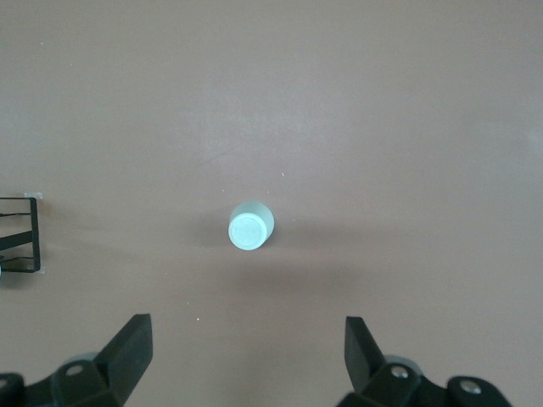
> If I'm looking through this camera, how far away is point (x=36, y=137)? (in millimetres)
~555 mm
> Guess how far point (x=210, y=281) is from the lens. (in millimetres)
~581 mm
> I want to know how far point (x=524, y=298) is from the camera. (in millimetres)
~578 mm
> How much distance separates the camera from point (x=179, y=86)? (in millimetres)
~543 mm
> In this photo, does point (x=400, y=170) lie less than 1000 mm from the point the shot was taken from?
Yes
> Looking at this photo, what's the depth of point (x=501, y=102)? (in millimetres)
~541 mm
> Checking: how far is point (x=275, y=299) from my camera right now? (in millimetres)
~584 mm
